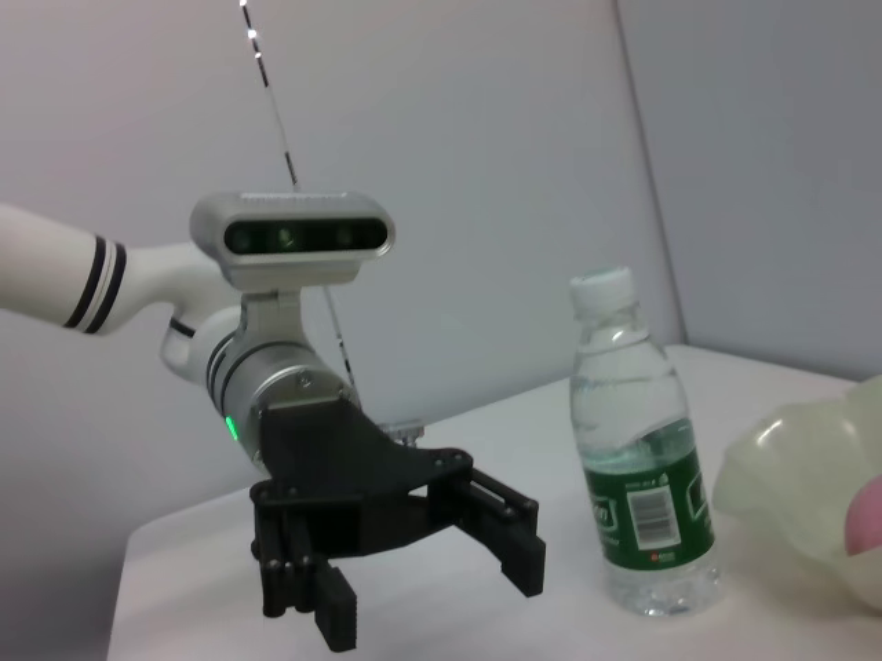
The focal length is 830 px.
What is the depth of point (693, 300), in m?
0.899
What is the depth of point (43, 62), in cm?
73.8
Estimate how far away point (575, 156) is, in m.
0.885
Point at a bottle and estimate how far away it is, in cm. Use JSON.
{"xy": [641, 470], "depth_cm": 41.4}
